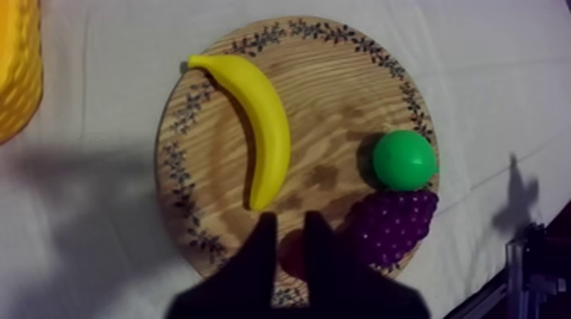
> Along the viewing direction, how far away is the spot at (324,187)? Roughly is fine. Reply in plain English.
From the viewpoint of this photo, the spot at (324,187) is 35 centimetres away.
> distance from camera to the spot at (196,131)? Roughly is fine. Reply in plain English.
The spot at (196,131) lies at roughly 30 centimetres from the camera.
> Taking the spot at (258,79) as the reference, how far behind it is the spot at (278,61) in depth? Roughly is fine. Reply in plain English.
In this image, the spot at (278,61) is behind the spot at (258,79) by roughly 4 centimetres.
> Who is nearer to the camera, the spot at (256,58) or the spot at (447,200)? Reply in plain English.
Of the spot at (256,58) and the spot at (447,200), the lower depth value goes to the spot at (256,58).
> The spot at (149,101) is how far from the camera? Roughly is fine. Reply in plain English.
Along the camera's viewing axis, the spot at (149,101) is 30 centimetres out.
